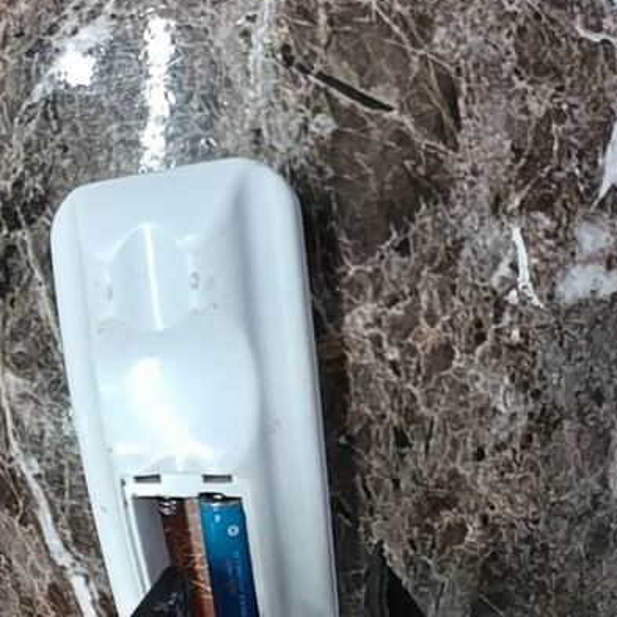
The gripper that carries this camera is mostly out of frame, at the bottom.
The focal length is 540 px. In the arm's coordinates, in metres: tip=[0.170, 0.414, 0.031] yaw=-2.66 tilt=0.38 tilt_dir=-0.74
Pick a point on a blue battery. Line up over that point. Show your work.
Blue battery: pixel (223, 523)
Spot straight below the gripper: (277, 586)
Gap right in the image ≈ -0.010 m
Gap up in the image ≈ 0.013 m
Image right, in the arm's axes = (cos(yaw), sin(yaw)) = (cos(-2.66), sin(-2.66)) = (-0.886, -0.463)
Image up, in the arm's axes = (-sin(yaw), cos(yaw)) = (0.463, -0.886)
Move = gap right · image right + gap up · image up = -0.010 · (-0.886, -0.463) + 0.013 · (0.463, -0.886) = (0.015, -0.007) m
New position = tip + move = (0.170, 0.414) + (0.015, -0.007) = (0.185, 0.407) m
Length of the move = √(0.015² + (-0.007)²) = 0.017 m
Lined up before the move (within 0.02 m)? 0.017 < 0.02, so yes
